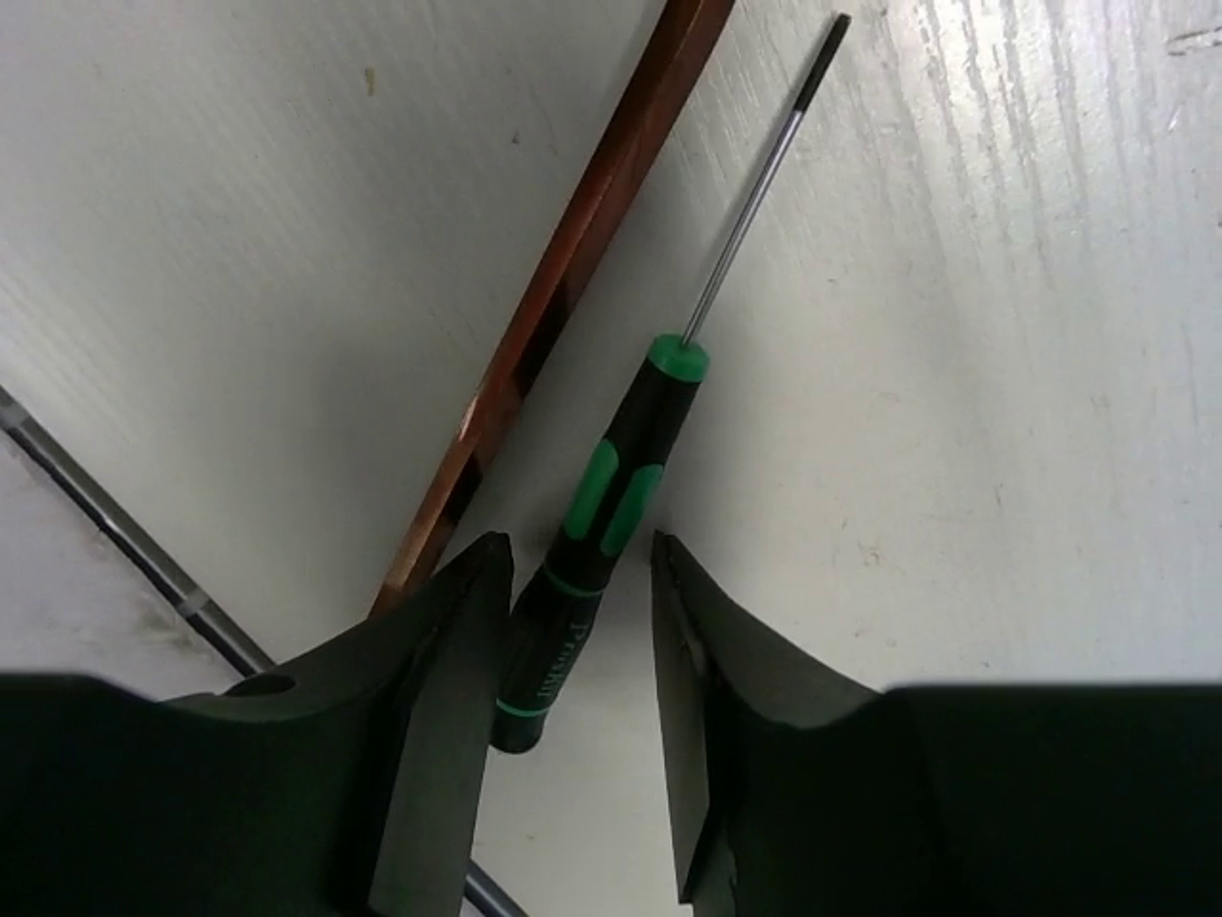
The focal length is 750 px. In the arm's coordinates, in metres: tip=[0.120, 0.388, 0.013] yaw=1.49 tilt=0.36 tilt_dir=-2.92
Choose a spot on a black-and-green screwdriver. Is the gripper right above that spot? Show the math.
Black-and-green screwdriver: pixel (608, 469)
Going straight down, the gripper lands at: (579, 553)
Error right in the picture ≈ 0.007 m
Error up in the picture ≈ 0.027 m
Picture right, in the arm's axes = (cos(yaw), sin(yaw)) = (cos(1.49), sin(1.49)) = (0.081, 0.997)
Picture up, in the arm's axes = (-sin(yaw), cos(yaw)) = (-0.997, 0.081)
Move = error right · picture right + error up · picture up = 0.007 · (0.081, 0.997) + 0.027 · (-0.997, 0.081) = (-0.026, 0.009) m
New position = tip + move = (0.120, 0.388) + (-0.026, 0.009) = (0.094, 0.397) m
Distance to move = √((-0.026)² + 0.009²) = 0.028 m
Lined up (within 0.02 m)? 0.028 ≥ 0.02, so no
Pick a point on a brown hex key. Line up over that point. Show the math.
Brown hex key: pixel (573, 249)
Going straight down, the gripper lands at: (579, 553)
Error right in the picture ≈ 0.001 m
Error up in the picture ≈ 0.062 m
Picture right, in the arm's axes = (cos(yaw), sin(yaw)) = (cos(1.49), sin(1.49)) = (0.081, 0.997)
Picture up, in the arm's axes = (-sin(yaw), cos(yaw)) = (-0.997, 0.081)
Move = error right · picture right + error up · picture up = 0.001 · (0.081, 0.997) + 0.062 · (-0.997, 0.081) = (-0.062, 0.006) m
New position = tip + move = (0.120, 0.388) + (-0.062, 0.006) = (0.058, 0.394) m
Distance to move = √((-0.062)² + 0.006²) = 0.062 m
Already lined up (within 0.02 m)? 0.062 ≥ 0.02, so no
